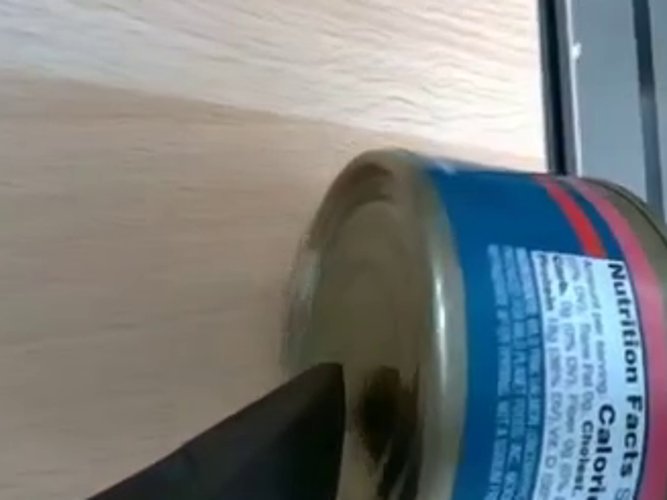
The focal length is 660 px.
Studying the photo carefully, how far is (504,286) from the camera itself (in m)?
0.082

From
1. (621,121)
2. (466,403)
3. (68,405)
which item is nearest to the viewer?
(466,403)

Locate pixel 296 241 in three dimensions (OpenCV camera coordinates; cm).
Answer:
(-0.8, -0.2, 15.7)

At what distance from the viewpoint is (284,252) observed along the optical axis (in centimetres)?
15.6

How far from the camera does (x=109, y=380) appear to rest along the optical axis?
13.6 cm

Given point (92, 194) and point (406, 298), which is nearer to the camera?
point (406, 298)

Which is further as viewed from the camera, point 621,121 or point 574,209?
point 621,121

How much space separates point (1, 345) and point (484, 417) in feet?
0.299

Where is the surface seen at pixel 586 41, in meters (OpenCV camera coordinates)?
(0.613, -0.509, 1.553)

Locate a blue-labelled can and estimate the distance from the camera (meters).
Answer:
(551, 398), 0.079 meters

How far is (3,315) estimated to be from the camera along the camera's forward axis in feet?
0.424

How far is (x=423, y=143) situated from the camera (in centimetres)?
17.8

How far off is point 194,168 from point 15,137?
32 mm

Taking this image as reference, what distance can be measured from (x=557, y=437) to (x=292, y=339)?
0.219 feet

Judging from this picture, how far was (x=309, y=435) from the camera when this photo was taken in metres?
0.087

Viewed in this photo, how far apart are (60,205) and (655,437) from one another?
0.369 feet

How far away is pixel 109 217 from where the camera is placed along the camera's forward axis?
140 millimetres

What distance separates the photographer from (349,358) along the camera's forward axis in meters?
0.108
